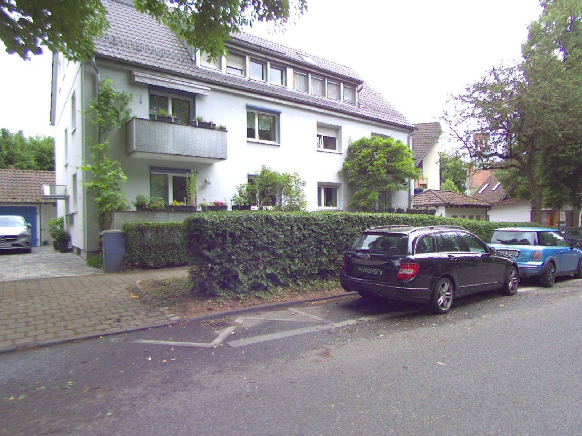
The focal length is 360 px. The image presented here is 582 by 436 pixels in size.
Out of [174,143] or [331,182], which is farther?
[331,182]

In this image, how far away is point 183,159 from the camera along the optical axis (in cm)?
1362

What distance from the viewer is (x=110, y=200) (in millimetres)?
10597

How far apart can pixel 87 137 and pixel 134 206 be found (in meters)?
2.97

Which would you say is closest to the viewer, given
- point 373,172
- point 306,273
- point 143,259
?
point 306,273

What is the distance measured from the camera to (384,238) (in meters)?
6.45

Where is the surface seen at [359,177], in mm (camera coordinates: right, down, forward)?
(3471, -1962, 18385)

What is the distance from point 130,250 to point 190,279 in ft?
13.4

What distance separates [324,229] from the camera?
808 centimetres

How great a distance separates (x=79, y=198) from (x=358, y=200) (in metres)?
12.2

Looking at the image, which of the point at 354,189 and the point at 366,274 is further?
the point at 354,189

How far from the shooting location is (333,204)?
63.1 feet

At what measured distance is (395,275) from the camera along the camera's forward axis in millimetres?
5969

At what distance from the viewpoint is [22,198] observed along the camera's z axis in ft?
59.5

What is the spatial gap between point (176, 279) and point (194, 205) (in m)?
4.73

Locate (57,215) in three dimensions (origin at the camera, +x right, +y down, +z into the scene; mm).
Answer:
(-12266, -147, 18381)

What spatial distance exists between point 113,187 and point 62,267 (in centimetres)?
322

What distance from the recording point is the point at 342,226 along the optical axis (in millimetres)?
8460

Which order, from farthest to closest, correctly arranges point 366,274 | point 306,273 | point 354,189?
point 354,189 > point 306,273 > point 366,274

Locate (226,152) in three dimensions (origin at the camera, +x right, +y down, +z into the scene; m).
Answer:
(-2.66, -2.59, 14.66)

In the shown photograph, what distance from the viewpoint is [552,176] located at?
20.3m

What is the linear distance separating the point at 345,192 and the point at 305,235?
1166cm

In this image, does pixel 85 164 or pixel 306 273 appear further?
pixel 85 164
